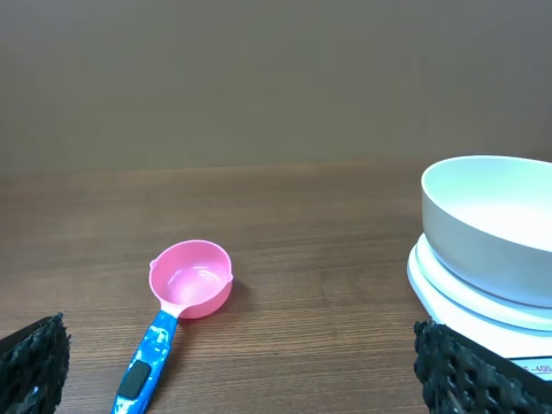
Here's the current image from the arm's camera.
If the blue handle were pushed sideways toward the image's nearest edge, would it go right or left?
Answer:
left
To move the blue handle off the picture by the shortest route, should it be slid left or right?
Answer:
left
